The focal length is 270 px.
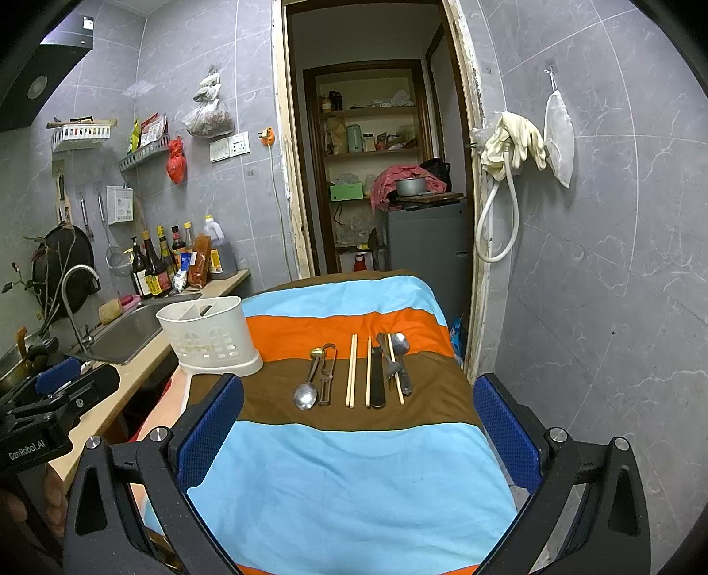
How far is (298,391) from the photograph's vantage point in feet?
1.22

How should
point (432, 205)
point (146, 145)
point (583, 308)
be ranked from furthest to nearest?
point (432, 205), point (146, 145), point (583, 308)

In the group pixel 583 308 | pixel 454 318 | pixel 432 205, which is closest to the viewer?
pixel 583 308

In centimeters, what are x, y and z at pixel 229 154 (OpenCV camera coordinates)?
(-48.2, -54.9, 85.1)

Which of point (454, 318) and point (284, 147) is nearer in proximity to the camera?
point (284, 147)

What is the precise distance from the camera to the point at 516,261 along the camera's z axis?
0.93 metres

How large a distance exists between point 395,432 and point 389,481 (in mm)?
70

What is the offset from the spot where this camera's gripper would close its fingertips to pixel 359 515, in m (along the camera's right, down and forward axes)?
(0.002, 0.170, 0.069)

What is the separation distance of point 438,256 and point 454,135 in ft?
2.81

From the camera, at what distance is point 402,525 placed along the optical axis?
0.603 feet

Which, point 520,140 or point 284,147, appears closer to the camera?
point 520,140

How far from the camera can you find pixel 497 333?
112.1 cm

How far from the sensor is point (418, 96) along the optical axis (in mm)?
1689

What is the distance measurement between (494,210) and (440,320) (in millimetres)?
589

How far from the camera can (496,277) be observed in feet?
3.32

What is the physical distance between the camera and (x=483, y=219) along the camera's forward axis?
80.4 cm

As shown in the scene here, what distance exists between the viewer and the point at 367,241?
2.04 m

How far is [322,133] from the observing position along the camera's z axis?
1906 mm

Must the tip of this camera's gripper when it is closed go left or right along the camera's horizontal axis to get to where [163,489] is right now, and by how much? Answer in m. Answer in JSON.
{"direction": "left", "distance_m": 0.048}

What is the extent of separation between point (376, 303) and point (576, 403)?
2.160ft

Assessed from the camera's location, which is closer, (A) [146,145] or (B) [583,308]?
(B) [583,308]

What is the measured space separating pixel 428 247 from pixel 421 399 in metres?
1.13

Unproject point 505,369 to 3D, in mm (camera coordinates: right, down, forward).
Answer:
(675, 323, 1063)

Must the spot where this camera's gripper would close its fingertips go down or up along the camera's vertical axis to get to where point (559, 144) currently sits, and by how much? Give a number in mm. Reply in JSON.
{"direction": "up", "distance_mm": 421}

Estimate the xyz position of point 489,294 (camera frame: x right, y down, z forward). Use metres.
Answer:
(0.560, -0.016, 1.049)

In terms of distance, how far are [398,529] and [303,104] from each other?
7.963 ft

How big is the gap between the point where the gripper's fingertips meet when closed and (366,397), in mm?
248
